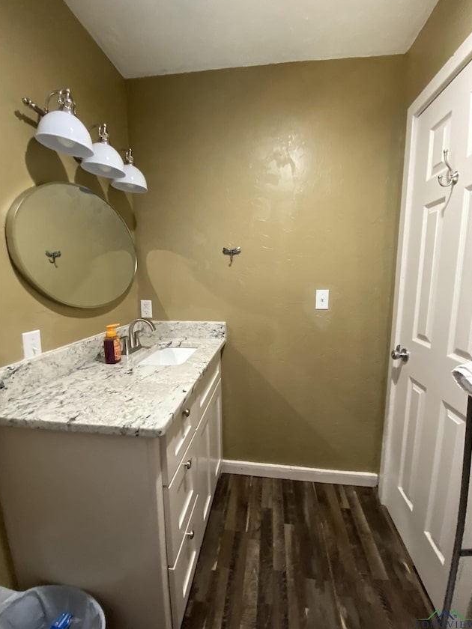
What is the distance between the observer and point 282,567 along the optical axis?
122 centimetres

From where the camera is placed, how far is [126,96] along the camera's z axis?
1588mm

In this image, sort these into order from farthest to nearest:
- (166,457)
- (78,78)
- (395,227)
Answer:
(395,227)
(78,78)
(166,457)

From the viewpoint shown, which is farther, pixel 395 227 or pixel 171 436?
pixel 395 227

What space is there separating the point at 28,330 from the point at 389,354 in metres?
1.78

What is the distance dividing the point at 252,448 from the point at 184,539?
85 cm

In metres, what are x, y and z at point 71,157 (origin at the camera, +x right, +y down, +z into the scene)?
(-0.74, -0.71, 1.18)

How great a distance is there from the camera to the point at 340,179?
149 cm

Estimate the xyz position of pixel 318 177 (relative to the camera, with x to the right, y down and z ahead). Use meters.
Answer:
(0.47, -0.78, 1.50)

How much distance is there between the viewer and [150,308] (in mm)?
1739

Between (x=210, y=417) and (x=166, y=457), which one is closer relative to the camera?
(x=166, y=457)

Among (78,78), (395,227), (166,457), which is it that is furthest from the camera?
(395,227)

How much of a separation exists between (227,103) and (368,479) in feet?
8.04

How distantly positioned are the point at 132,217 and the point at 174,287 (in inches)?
20.2

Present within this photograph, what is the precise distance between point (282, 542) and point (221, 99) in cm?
243

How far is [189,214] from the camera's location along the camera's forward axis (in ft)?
5.34

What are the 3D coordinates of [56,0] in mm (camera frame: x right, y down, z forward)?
(-741, -1297, 1084)

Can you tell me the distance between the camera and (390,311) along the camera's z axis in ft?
5.06

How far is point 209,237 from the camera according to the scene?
64.2 inches

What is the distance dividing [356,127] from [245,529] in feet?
7.41

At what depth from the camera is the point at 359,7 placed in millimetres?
1150

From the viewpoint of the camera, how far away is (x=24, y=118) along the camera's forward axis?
96cm

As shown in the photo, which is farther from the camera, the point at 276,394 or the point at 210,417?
the point at 276,394
